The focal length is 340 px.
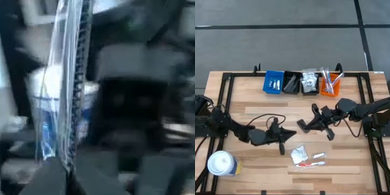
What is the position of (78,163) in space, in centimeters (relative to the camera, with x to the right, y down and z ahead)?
(-0.6, 1.9, 9.7)

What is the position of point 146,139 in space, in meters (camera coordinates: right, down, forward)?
(0.033, 0.029, 0.245)

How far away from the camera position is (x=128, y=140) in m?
0.242

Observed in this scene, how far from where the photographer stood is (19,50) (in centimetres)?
61.3

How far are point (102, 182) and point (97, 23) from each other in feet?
0.697

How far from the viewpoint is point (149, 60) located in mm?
237

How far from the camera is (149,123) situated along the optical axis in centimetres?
24.8

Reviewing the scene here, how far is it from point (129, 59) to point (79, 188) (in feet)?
0.539

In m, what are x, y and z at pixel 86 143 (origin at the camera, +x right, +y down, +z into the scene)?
(-0.009, 0.032, 0.237)

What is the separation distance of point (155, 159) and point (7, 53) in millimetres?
457

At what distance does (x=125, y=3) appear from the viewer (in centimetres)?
29.2

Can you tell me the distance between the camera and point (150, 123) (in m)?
0.248

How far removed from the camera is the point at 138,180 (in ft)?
0.693

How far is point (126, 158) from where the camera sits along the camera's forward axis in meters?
0.235

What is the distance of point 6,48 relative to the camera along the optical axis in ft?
2.002

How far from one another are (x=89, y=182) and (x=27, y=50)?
21.90 inches
